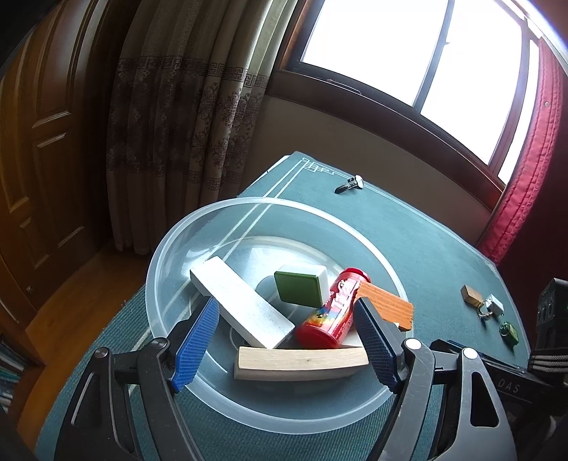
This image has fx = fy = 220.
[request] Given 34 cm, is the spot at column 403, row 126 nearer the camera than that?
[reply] No.
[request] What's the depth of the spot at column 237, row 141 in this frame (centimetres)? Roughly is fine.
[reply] 73 cm.
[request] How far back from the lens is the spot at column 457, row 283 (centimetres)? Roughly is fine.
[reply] 30 cm.
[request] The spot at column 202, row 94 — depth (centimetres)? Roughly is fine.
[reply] 56 cm.
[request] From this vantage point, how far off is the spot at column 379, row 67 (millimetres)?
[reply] 579 mm.
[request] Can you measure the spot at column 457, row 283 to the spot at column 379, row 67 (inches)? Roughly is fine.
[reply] 31 in.
